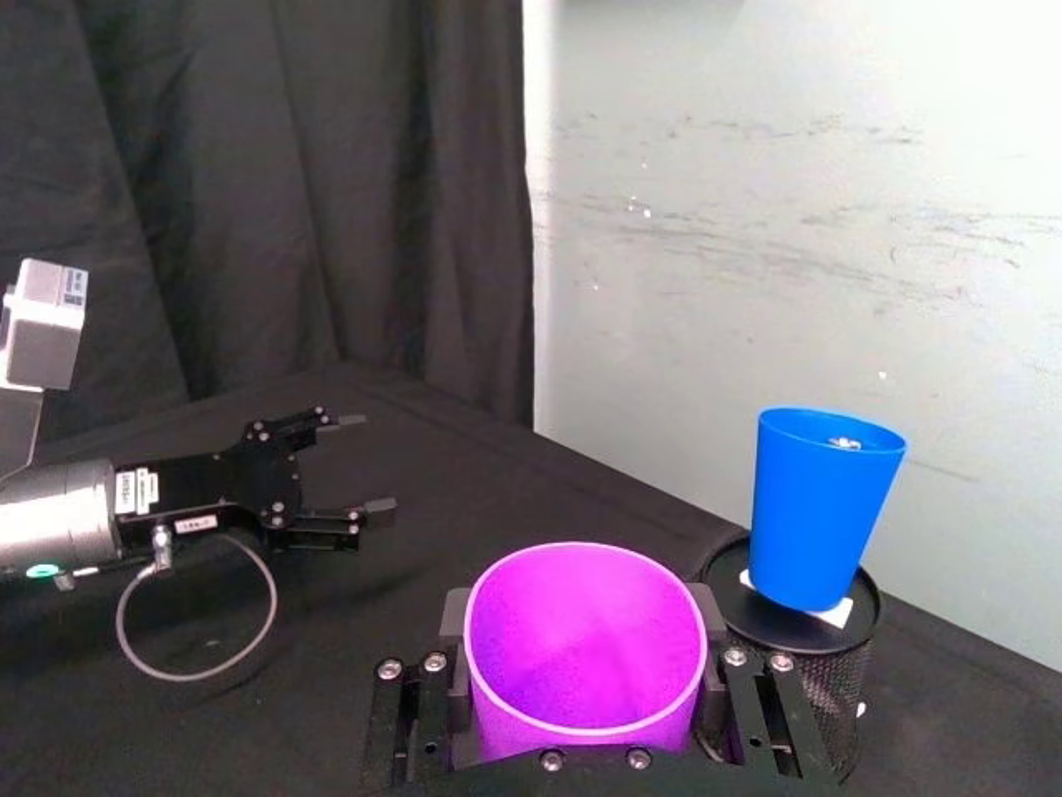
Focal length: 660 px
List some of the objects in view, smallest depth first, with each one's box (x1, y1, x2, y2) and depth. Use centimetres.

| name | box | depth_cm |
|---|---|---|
| blue cup | [750, 408, 906, 611] | 27.3 |
| black mesh container | [702, 538, 881, 780] | 28.4 |

